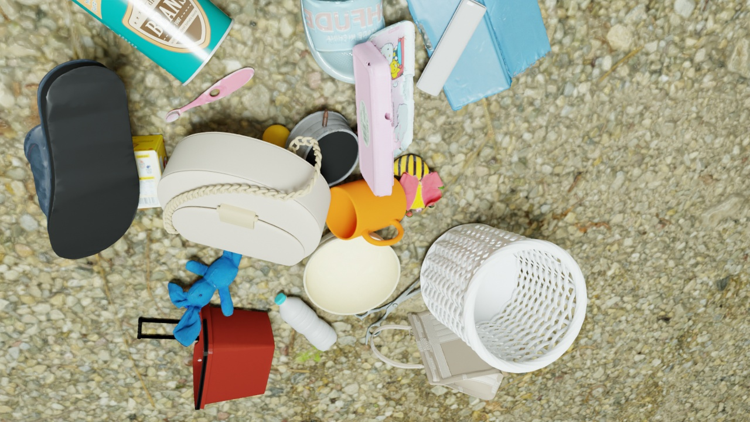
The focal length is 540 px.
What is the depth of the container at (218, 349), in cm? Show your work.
Edges: (138, 337), (273, 337)
Actual span ≈ 21.7 cm
Span in pixels = 273 - 138 = 135 px
Depth = focal length * actual span / span in pixels = 540 * 21.7 / 135 = 86.8 cm
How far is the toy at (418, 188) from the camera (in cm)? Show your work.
Edges: (410, 153), (427, 207)
Actual span ≈ 8.6 cm
Span in pixels = sqrt((427 - 410)^2 + (207 - 153)^2) = 57 px
Depth = focal length * actual span / span in pixels = 540 * 8.6 / 57 = 81.5 cm
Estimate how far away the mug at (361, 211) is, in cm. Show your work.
Edges: (328, 211), (406, 210)
Actual span ≈ 11.2 cm
Span in pixels = sqrt((406 - 328)^2 + (211 - 210)^2) = 78 px
Depth = focal length * actual span / span in pixels = 540 * 11.2 / 78 = 77.5 cm
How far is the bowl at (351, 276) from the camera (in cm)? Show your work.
Edges: (302, 276), (400, 276)
Actual span ≈ 15.4 cm
Span in pixels = 400 - 302 = 98 px
Depth = focal length * actual span / span in pixels = 540 * 15.4 / 98 = 84.9 cm
